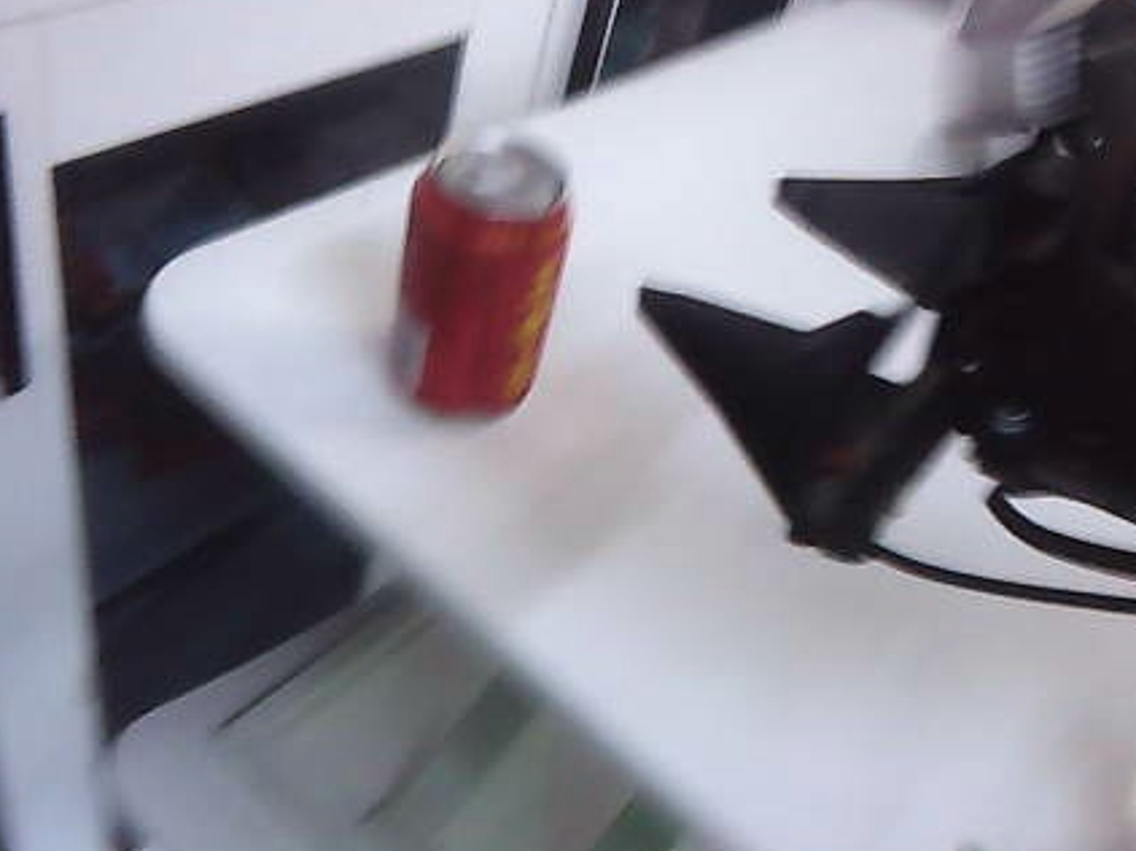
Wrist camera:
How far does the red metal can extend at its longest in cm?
11.4 cm
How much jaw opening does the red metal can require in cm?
6.0 cm
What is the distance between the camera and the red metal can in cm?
45.6 cm
